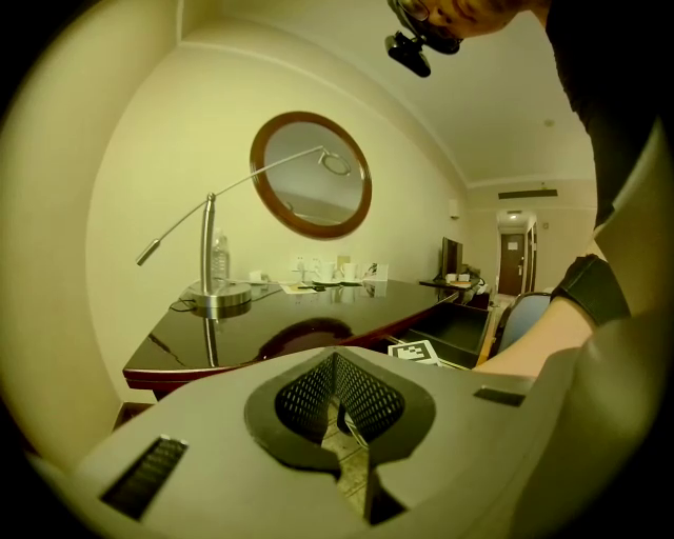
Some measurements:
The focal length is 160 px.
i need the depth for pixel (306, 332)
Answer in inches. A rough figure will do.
Close to 11 inches.
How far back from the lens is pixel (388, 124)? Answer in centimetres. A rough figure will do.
Around 116 centimetres.
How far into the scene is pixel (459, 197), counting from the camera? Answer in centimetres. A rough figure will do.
The depth is 239 centimetres.
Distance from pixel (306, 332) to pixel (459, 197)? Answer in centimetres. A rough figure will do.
I'd say 354 centimetres.
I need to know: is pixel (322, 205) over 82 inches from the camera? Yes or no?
No
